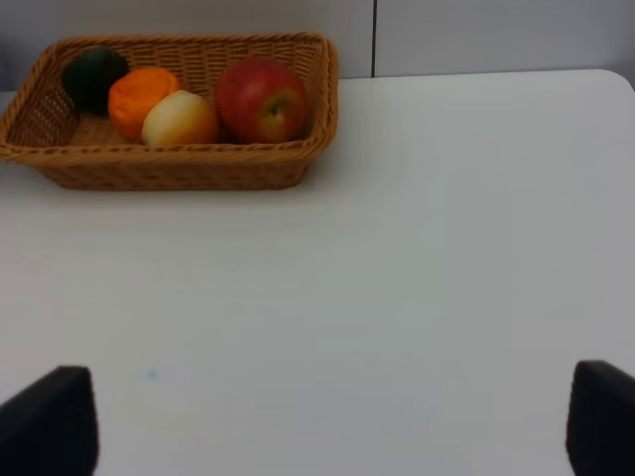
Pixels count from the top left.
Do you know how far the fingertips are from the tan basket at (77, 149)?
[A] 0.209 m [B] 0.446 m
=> [B] 0.446 m
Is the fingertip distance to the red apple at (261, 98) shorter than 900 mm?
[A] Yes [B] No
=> [A] Yes
